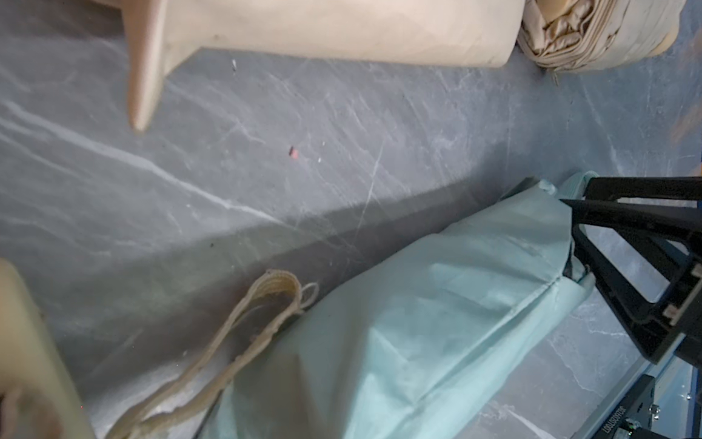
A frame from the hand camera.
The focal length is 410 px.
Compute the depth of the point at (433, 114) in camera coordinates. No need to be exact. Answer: Approx. 0.19 metres
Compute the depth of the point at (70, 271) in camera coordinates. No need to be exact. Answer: Approx. 0.10 metres
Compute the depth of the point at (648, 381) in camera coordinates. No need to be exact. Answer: Approx. 0.43 metres
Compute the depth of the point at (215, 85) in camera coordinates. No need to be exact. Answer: Approx. 0.12 metres
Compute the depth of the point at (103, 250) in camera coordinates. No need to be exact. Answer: Approx. 0.11 metres
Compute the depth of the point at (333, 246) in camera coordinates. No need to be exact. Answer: Approx. 0.16 metres
